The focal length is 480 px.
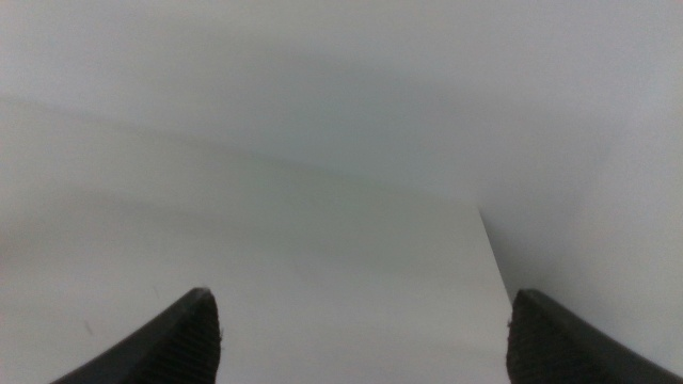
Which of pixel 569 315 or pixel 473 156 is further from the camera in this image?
pixel 473 156

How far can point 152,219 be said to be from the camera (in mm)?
471

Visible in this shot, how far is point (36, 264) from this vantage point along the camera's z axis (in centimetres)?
38.9

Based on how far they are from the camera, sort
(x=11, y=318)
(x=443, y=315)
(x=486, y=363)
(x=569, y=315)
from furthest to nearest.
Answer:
(x=443, y=315) → (x=486, y=363) → (x=11, y=318) → (x=569, y=315)

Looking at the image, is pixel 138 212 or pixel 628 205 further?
pixel 628 205

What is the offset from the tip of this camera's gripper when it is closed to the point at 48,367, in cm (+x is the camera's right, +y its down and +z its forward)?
(-20.0, 8.5, 20.0)

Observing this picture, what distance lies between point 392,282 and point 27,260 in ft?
1.051

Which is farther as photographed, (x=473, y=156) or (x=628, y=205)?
(x=473, y=156)

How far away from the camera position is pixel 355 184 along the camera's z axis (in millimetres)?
628

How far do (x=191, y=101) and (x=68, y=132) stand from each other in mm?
154

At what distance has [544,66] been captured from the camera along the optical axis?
1.970ft

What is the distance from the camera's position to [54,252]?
404mm

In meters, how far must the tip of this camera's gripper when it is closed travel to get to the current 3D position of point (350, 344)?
0.301

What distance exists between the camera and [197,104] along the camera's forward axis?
645mm

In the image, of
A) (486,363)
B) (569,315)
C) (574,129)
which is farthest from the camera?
(574,129)

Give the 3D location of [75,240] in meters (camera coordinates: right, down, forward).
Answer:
(-0.231, 0.043, 0.422)

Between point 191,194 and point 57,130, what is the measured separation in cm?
17.7

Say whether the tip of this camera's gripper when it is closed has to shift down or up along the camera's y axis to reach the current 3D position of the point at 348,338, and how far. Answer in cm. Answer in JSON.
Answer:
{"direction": "down", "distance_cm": 9.3}

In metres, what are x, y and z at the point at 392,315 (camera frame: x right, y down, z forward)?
(0.047, 0.115, 0.446)

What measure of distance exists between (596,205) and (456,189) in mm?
183

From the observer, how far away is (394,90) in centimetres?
62.4

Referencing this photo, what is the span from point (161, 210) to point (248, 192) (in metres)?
0.100

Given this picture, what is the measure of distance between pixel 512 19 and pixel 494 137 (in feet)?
0.497

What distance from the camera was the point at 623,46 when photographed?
0.583 meters

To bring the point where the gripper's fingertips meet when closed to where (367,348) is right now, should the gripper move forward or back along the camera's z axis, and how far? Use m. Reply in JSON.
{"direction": "forward", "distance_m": 0.285}

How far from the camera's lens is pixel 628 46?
58.2 centimetres

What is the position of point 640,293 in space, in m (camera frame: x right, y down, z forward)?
(0.340, 0.117, 0.552)
